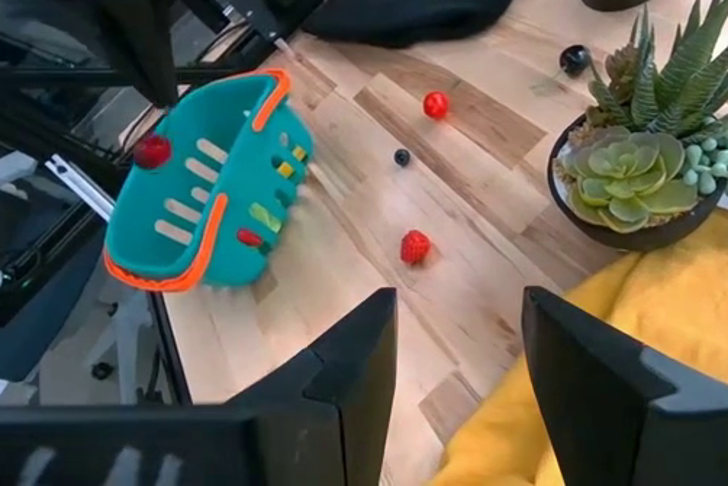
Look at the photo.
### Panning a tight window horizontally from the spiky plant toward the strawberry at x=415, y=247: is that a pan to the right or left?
left

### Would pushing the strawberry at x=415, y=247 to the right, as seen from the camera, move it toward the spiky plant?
yes

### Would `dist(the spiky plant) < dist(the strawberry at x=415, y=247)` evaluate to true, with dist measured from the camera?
yes

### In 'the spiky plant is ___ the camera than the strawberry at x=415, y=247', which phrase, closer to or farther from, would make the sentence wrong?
farther from

